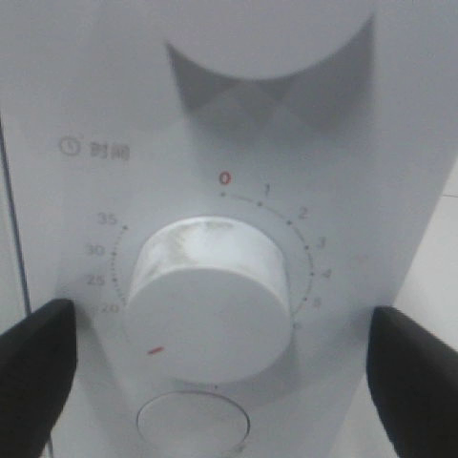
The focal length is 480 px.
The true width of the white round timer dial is 3.4 cm.
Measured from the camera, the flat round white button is 14.6 cm away.
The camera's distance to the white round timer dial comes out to 9.8 cm.
